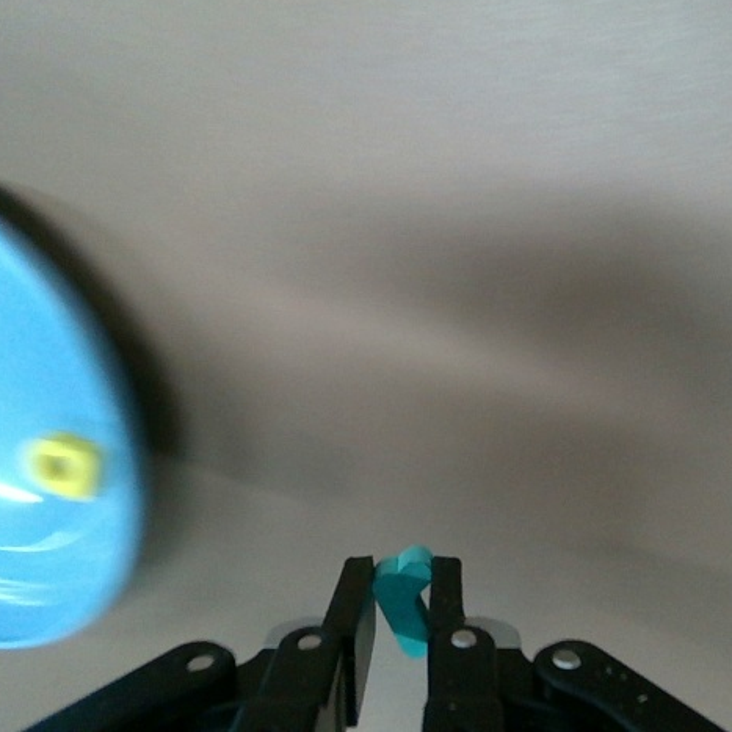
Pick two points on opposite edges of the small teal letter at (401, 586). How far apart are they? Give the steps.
Real size ≈ 2.3 cm
Opposite edges: (398, 642), (404, 550)
Apparent size = √((404 − 398)² + (642 − 550)²) = 92 px
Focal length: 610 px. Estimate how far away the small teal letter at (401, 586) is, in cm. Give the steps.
Depth = focal length × real size ÷ apparent size = 610 × 2.3 ÷ 92 = 15.2 cm
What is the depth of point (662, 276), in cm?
16.6
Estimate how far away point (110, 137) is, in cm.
18.9
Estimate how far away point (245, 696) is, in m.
0.106
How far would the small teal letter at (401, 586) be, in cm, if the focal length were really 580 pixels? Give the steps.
Depth = focal length × real size ÷ apparent size = 580 × 2.3 ÷ 92 = 14.5 cm
